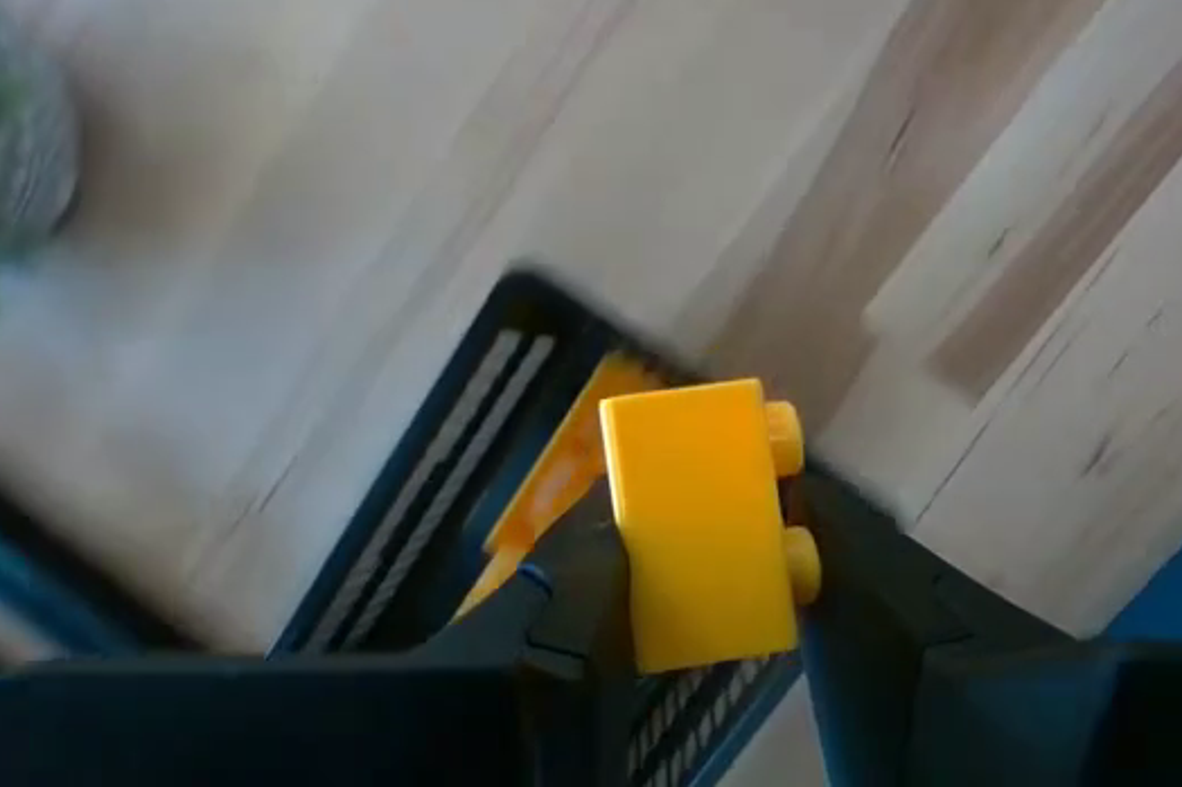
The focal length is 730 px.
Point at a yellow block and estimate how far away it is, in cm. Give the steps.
Pixel: (700, 445)
Edge pixels: (693, 385), (734, 657)
Apparent span = sqrt((734 - 693)^2 + (657 - 385)^2) = 275 px
Actual span ≈ 3.1 cm
Distance from the camera = focal length * actual span / apparent span = 730 * 3.1 / 275 = 8.2 cm
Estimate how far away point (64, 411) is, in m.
0.251
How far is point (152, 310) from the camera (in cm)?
24.4
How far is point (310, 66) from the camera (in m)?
0.229
